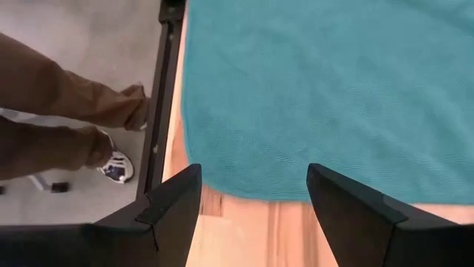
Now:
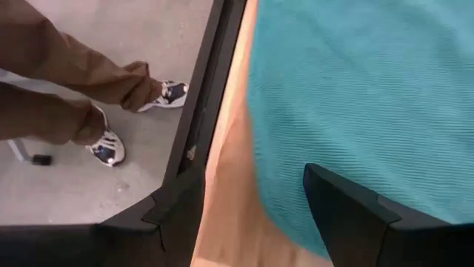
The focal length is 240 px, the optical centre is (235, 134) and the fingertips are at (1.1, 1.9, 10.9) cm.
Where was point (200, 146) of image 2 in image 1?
[160, 143]
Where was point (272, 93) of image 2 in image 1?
[198, 101]
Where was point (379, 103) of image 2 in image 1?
[267, 103]
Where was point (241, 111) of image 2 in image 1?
[182, 115]
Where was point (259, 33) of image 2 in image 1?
[187, 63]
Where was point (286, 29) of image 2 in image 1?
[204, 58]
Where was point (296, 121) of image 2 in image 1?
[214, 117]
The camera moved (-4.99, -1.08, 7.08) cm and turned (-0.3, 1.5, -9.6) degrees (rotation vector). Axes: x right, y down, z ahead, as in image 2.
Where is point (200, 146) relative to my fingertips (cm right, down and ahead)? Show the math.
Same point in image 1: (160, 143)
Lens distortion: small
Corrected for the turn = (160, 143) rotated by (0.3, -1.5, 9.6) degrees = (153, 129)
Parallax in x = 153 - 200 = -47 px
Pixels from centre = 153 - 235 = -82 px
Depth = (focal length * move right - pixels from centre * move ahead) / parallax = (240 * (-4.99) - (-82) * 7.08) / (-47) = (-1197.6 - (-580.56)) / (-47) = -617.04 / (-47) = 13.1 cm
Right of the camera = (x - centre x) * depth / focal length = (200 - 235) * 13.1 / 240 = -1.9 cm
Down from the camera = (y - centre y) * depth / focal length = (146 - 134) * 13.1 / 240 = 0.7 cm
From the fingertips = (right, down, depth) - fingertips = (-1.9, 0.7, 13.1) - (1.1, 1.9, 10.9) = (-3.0, -1.2, 2.2) cm
If I closed now, would that point be between the fingertips? no
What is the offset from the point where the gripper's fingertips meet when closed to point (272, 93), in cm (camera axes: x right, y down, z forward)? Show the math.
Same point in image 1: (198, 101)
Lens distortion: small
Corrected for the turn = (198, 101) rotated by (0.3, -1.5, 9.6) degrees = (198, 93)
Parallax in x = 198 - 272 = -74 px
Pixels from centre = 198 - 235 = -37 px
Depth = (focal length * move right - pixels from centre * move ahead) / parallax = (240 * (-4.99) - (-37) * 7.08) / (-74) = (-1197.6 - (-261.96)) / (-74) = -935.64 / (-74) = 12.6 cm
Right of the camera = (x - centre x) * depth / focal length = (272 - 235) * 12.6 / 240 = 1.9 cm
Down from the camera = (y - centre y) * depth / focal length = (93 - 134) * 12.6 / 240 = -2.2 cm
From the fingertips = (right, down, depth) - fingertips = (1.9, -2.2, 12.6) - (1.1, 1.9, 10.9) = (0.8, -4.1, 1.7) cm
If I closed now, would that point be between the fingertips? no
